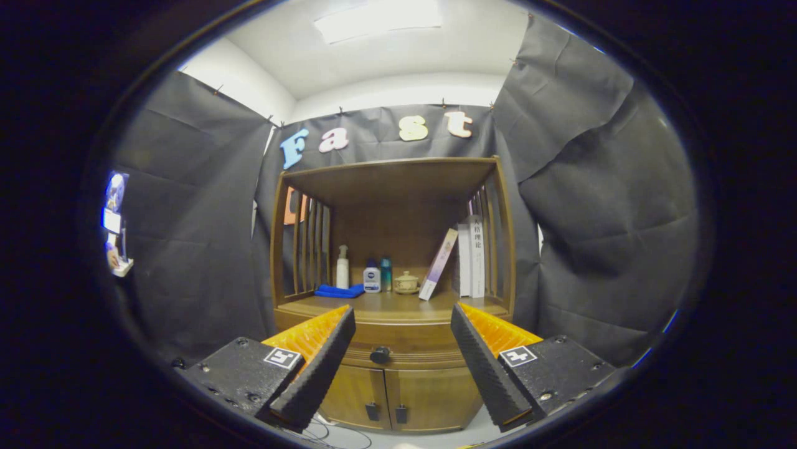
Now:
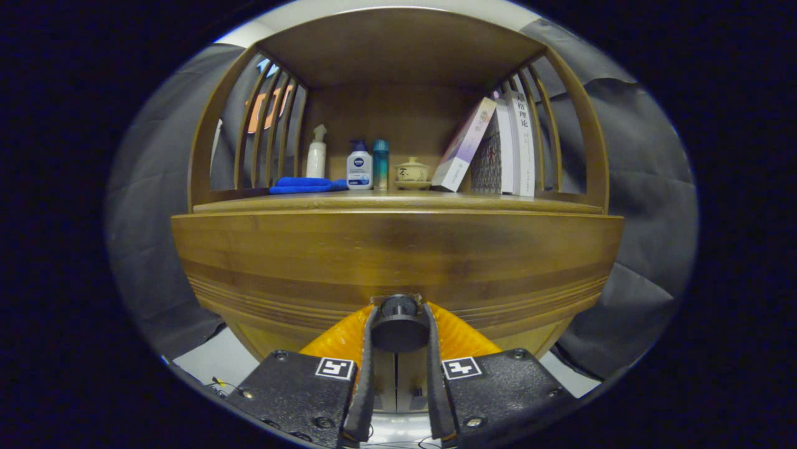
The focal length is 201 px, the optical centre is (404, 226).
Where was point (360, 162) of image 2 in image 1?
[372, 275]
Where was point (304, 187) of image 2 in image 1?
[337, 294]
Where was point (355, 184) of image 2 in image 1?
[369, 289]
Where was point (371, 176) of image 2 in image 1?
[380, 284]
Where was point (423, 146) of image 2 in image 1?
[416, 257]
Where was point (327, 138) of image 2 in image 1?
[348, 253]
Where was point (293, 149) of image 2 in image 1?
[326, 256]
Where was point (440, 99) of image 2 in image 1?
[428, 214]
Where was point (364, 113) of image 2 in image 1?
[374, 231]
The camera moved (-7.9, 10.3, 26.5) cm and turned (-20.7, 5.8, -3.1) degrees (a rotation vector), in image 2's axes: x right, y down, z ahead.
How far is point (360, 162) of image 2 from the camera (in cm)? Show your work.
In image 1: (372, 275)
Lens distortion: too large to triangulate
Depth ≈ 46.7 cm
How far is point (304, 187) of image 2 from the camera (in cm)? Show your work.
In image 1: (337, 294)
Lens distortion: too large to triangulate
Depth ≈ 35.6 cm
